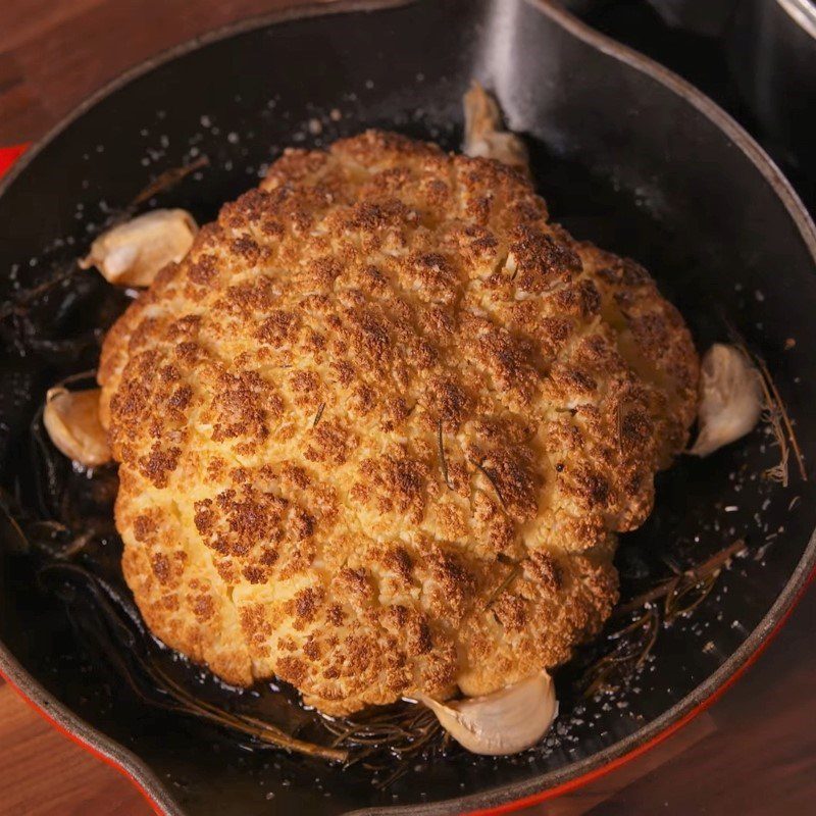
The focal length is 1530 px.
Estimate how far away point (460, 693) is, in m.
0.43
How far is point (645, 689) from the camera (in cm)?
44.2
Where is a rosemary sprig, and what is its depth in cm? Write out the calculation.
Location: (652, 620)
Edge pixels: (584, 690), (744, 541)
Apparent span = √((744 - 584)² + (690 - 541)²) = 219 px
Actual span ≈ 6.5 cm
Depth = focal length · actual span / apparent span = 1530 · 6.5 / 219 = 45.4 cm
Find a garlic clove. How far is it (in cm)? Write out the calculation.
Location: (500, 716)
Edge pixels: (442, 726), (557, 706)
Apparent span = √((557 - 442)² + (726 - 706)²) = 117 px
Actual span ≈ 3.3 cm
Depth = focal length · actual span / apparent span = 1530 · 3.3 / 117 = 43.2 cm
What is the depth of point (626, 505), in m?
0.43
